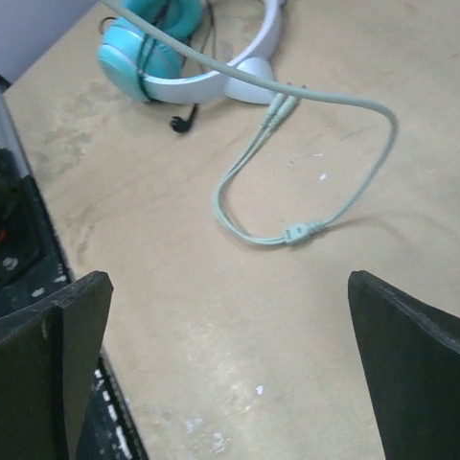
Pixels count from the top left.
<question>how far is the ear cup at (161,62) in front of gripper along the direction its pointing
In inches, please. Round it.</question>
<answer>Approx. 12 in</answer>
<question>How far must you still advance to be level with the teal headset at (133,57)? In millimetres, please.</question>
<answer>Approx. 292 mm</answer>
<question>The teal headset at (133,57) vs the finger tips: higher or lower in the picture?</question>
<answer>Higher</answer>
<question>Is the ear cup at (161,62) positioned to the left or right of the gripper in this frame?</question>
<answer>Left</answer>
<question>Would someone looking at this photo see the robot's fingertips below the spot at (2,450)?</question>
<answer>No</answer>
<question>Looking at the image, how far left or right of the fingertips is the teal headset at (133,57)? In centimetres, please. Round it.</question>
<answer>9 cm to the left</answer>
